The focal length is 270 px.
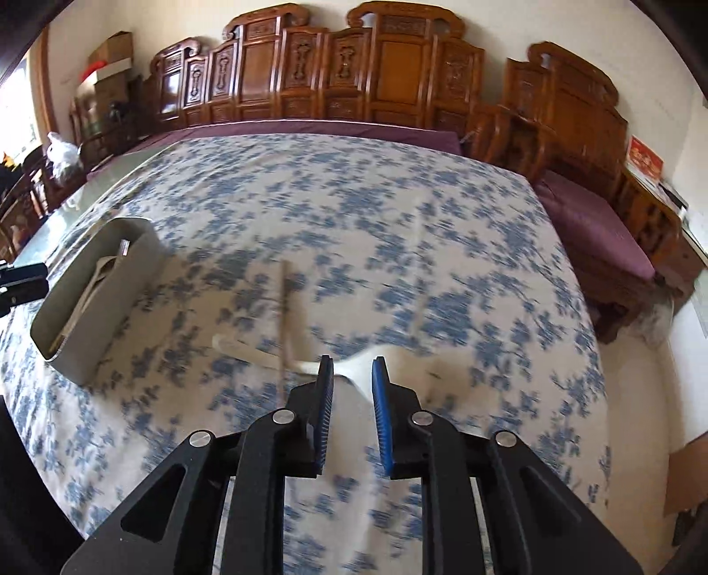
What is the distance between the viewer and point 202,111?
3.680 ft

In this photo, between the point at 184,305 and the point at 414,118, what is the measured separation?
3.778ft

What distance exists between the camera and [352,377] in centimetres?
18.6

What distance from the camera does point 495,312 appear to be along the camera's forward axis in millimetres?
246

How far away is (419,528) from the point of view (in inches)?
5.10

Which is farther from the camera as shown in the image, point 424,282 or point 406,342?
point 424,282

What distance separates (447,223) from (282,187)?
9.73 inches

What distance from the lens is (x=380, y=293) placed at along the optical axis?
257 mm

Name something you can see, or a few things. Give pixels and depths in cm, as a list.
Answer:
- blue-flowered tablecloth (376,212): 34.3 cm
- chopstick (282,318): 23.5 cm
- tray (120,319): 21.6 cm

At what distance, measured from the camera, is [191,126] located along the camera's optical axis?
3.894 ft

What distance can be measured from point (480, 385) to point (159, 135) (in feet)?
6.628

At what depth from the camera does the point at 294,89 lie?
38.95 inches

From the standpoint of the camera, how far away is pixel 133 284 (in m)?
0.230

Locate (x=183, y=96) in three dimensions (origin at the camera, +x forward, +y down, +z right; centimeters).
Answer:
(107.1, -123.1, -102.7)

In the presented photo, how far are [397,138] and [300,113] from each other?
0.541 meters

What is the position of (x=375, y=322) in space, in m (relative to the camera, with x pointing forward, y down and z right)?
(0.236, 0.021, 0.020)

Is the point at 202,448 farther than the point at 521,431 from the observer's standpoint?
No

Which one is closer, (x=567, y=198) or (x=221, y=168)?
(x=221, y=168)
